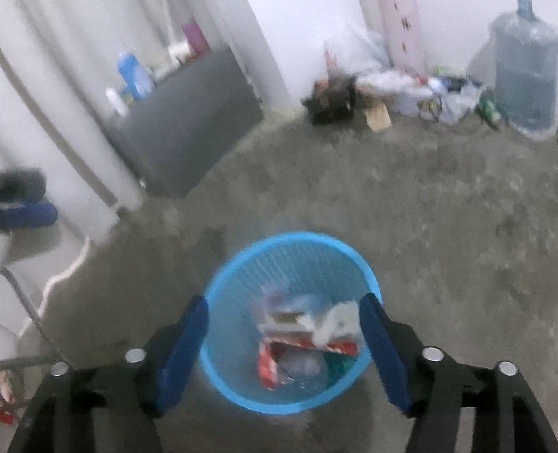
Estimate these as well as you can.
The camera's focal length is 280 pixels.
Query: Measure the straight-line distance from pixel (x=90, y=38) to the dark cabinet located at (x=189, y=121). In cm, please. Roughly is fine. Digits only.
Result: 66
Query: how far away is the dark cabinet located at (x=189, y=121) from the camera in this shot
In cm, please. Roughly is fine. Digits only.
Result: 95
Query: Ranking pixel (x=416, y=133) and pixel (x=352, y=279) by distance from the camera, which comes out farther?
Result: pixel (x=416, y=133)
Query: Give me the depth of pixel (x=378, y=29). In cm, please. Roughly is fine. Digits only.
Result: 95
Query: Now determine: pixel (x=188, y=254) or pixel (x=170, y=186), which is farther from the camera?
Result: pixel (x=170, y=186)
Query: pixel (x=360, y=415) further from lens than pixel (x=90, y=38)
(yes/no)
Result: no
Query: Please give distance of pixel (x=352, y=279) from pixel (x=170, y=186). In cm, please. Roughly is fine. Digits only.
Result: 82
